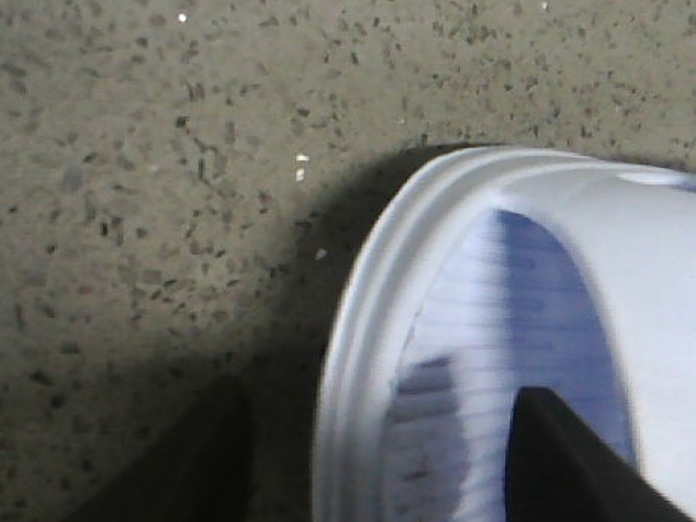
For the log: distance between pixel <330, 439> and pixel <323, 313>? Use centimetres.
3.6 centimetres
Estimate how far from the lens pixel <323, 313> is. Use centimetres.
14.2 centimetres
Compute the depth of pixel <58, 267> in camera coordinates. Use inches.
4.7 inches
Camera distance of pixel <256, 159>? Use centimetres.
13.8 centimetres
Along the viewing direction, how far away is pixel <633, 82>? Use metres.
0.200 metres
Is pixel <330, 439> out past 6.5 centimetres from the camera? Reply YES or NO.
YES
